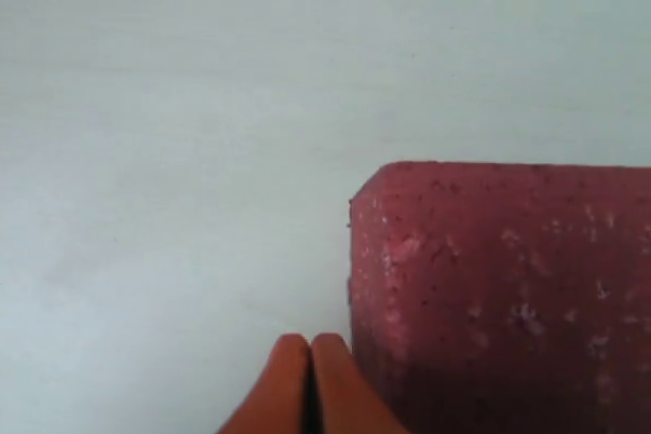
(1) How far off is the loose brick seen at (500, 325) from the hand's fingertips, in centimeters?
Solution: 4
